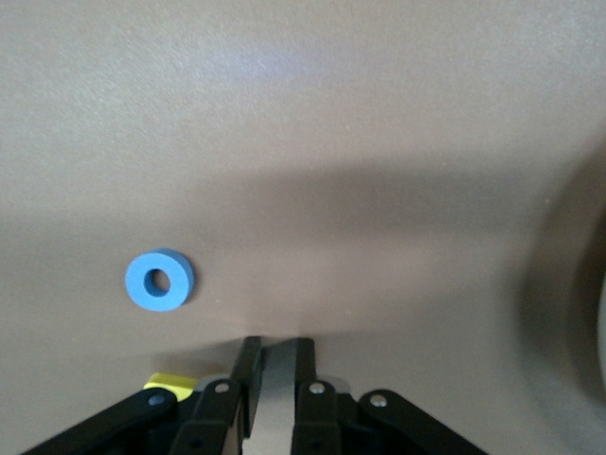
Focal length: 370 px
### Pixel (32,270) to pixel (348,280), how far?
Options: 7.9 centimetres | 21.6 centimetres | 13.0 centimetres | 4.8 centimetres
13.0 centimetres

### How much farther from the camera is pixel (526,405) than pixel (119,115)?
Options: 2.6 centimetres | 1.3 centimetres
2.6 centimetres

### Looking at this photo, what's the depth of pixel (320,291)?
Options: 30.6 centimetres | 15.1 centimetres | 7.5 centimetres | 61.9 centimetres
15.1 centimetres

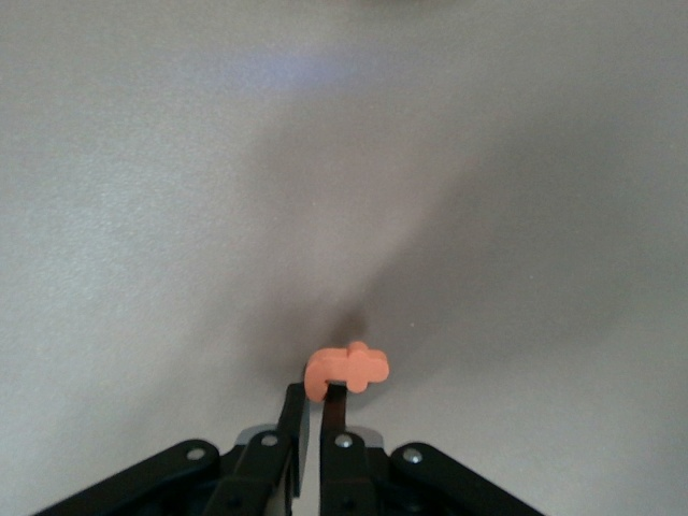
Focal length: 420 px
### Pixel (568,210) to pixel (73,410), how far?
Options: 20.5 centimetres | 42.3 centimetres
20.5 centimetres

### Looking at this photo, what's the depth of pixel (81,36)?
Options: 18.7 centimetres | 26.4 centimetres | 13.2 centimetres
13.2 centimetres

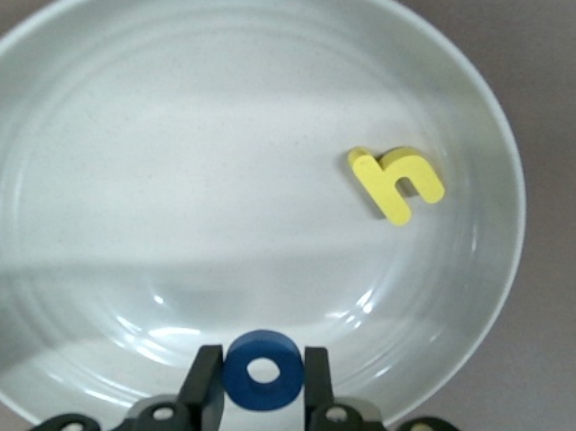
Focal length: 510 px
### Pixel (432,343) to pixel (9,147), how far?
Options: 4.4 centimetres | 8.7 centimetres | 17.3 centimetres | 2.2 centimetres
17.3 centimetres

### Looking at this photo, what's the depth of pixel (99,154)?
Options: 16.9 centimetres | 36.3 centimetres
16.9 centimetres

